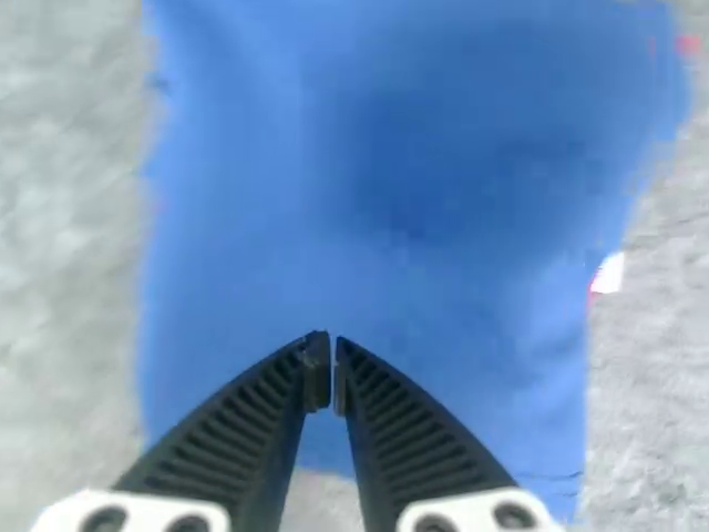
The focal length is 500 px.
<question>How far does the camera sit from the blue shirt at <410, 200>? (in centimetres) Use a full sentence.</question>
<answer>The blue shirt at <410, 200> appears at a camera distance of 17.4 centimetres.</answer>
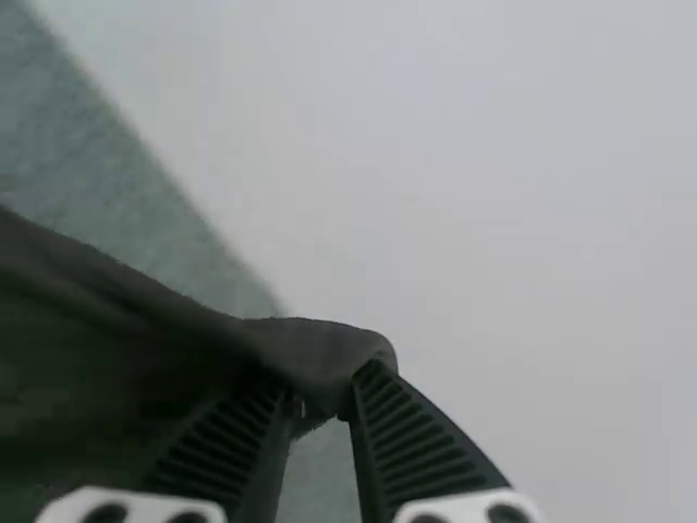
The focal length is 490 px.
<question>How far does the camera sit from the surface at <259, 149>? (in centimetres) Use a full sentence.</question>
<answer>The surface at <259, 149> appears at a camera distance of 32.1 centimetres.</answer>
